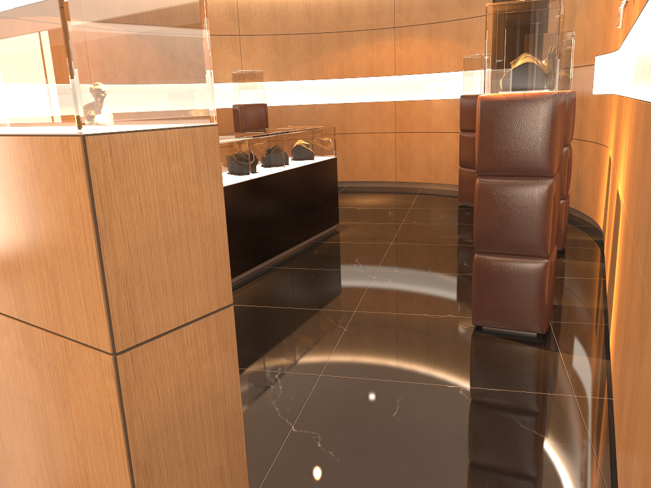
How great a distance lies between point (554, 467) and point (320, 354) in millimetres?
1505

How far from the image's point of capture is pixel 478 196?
11.4ft

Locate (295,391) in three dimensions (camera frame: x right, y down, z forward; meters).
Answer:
(-0.16, 0.79, 3.01)

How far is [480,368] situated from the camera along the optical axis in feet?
10.4

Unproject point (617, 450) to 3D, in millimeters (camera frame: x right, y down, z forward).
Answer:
(1125, 795, 2172)

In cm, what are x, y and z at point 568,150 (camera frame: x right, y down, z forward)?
(220, -84, 511)

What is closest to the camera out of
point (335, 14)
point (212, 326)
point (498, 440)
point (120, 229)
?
point (120, 229)

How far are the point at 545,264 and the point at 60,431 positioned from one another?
9.14 ft

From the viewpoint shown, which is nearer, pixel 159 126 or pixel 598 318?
pixel 159 126

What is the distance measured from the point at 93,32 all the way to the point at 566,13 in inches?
273

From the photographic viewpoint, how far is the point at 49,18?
1.19 meters

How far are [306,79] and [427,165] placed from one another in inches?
99.8

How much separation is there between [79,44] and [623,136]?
3.12m

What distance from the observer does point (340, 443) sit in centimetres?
254

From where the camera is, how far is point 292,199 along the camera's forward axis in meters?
5.72

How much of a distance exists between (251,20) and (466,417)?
8.17 m

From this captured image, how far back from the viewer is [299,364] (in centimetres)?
332

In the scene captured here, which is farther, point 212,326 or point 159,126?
point 212,326

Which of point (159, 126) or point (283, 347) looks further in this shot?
point (283, 347)

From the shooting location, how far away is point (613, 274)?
330cm

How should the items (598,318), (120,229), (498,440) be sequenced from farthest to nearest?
1. (598,318)
2. (498,440)
3. (120,229)

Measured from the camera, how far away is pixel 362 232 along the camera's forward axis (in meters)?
6.56

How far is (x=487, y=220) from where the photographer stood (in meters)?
3.47
